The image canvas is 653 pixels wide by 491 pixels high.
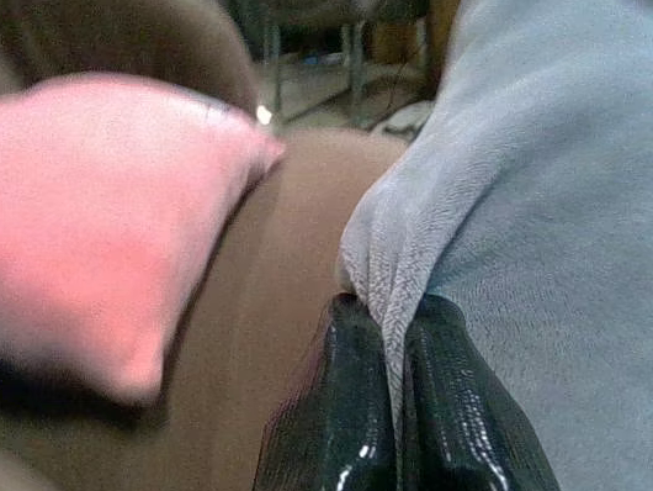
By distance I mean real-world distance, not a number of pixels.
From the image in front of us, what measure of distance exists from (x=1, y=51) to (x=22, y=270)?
0.418 metres

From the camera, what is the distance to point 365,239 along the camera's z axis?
100 mm

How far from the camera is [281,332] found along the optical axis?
350mm

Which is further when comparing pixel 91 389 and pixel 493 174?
pixel 91 389

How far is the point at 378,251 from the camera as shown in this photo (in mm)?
94

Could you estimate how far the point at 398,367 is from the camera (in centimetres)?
7.4

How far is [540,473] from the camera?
2.33 inches

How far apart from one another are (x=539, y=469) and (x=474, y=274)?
47 mm

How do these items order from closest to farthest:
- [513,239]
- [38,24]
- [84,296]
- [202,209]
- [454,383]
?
[454,383] → [513,239] → [84,296] → [202,209] → [38,24]

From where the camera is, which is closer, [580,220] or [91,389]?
[580,220]

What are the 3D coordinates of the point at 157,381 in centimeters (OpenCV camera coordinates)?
(-10.1, 8.1, 30.1)

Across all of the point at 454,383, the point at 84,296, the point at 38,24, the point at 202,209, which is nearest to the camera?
the point at 454,383

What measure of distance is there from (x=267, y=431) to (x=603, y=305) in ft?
0.243

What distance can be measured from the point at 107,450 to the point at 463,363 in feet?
0.979

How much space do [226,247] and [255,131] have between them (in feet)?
0.548

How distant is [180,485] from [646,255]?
0.865 feet

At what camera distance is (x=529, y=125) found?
0.116 meters

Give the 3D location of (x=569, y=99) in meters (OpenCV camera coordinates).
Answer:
(0.058, -0.035, 0.119)

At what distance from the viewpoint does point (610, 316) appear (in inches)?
3.98

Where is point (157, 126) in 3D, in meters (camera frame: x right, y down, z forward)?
(-0.143, -0.100, 0.434)

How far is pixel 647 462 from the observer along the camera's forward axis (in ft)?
0.290

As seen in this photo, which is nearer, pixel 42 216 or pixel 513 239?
pixel 513 239

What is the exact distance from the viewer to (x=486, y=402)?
63 mm
